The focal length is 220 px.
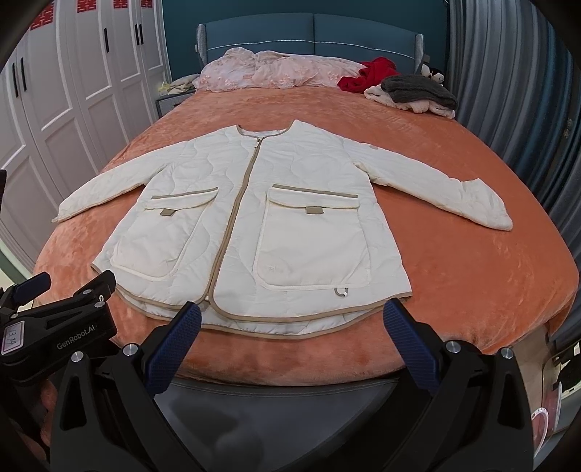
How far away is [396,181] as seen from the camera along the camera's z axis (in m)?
0.413

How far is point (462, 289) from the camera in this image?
0.266m

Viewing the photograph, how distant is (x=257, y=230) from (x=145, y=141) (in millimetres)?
718

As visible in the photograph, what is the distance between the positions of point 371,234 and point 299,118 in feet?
1.965

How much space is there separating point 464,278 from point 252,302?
329 millimetres

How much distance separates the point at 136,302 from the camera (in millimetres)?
256

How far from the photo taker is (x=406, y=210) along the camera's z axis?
0.392m

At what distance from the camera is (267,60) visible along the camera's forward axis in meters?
1.162

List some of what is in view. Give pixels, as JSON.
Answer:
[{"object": "curtain", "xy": [515, 108]}]

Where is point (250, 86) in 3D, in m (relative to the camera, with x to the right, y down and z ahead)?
(-0.256, -0.951, 1.186)

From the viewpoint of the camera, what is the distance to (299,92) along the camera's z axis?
1054 mm

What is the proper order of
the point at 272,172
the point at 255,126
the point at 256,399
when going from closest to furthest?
1. the point at 256,399
2. the point at 272,172
3. the point at 255,126

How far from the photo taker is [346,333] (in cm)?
24.6

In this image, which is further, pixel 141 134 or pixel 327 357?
pixel 141 134

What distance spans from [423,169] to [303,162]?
30.3cm

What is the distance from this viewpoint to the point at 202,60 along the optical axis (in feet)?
4.381

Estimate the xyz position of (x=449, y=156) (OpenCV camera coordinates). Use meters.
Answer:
(0.543, -0.273, 0.592)

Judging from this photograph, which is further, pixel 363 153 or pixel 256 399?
pixel 363 153
